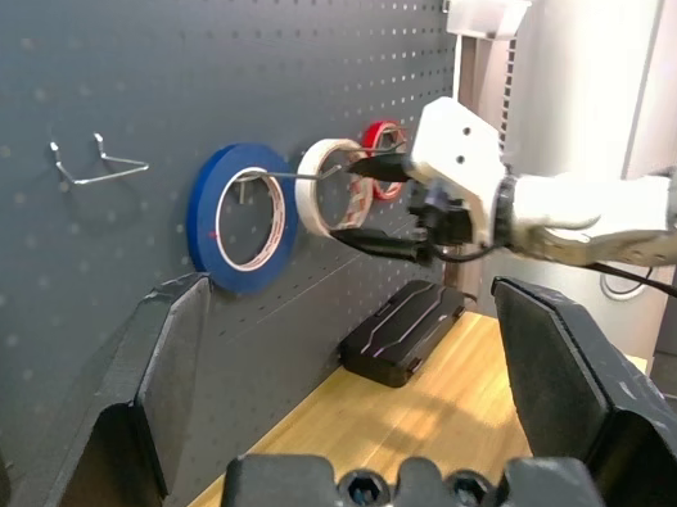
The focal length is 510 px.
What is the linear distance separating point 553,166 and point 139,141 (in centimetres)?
71.7

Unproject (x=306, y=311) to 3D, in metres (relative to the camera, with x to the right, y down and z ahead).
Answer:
(-0.033, 0.057, 0.504)

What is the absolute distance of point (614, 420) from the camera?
78 millimetres

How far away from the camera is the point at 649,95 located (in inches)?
30.48

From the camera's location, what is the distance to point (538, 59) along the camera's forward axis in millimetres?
787

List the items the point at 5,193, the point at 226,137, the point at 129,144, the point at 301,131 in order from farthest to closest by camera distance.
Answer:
1. the point at 301,131
2. the point at 226,137
3. the point at 129,144
4. the point at 5,193

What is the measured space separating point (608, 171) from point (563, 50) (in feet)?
0.661

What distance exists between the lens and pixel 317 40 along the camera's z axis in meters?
0.441

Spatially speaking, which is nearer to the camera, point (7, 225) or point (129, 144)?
point (7, 225)

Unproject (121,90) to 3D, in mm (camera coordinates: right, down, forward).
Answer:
(-128, -96, 293)

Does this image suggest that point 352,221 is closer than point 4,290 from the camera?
No

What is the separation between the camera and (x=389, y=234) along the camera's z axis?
632mm

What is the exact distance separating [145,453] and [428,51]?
626mm

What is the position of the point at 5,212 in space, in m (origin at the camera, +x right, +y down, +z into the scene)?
(-0.170, -0.021, 0.250)

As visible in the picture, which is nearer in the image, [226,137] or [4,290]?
[4,290]

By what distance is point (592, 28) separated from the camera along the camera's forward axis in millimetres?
753

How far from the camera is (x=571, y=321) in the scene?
96mm

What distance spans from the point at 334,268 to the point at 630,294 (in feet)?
2.123

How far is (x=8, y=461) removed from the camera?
0.274 metres

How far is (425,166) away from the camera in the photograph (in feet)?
0.960

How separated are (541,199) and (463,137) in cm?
7.5

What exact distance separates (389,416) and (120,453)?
1.482 feet

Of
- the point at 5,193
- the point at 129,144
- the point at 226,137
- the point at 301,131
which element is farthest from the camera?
the point at 301,131
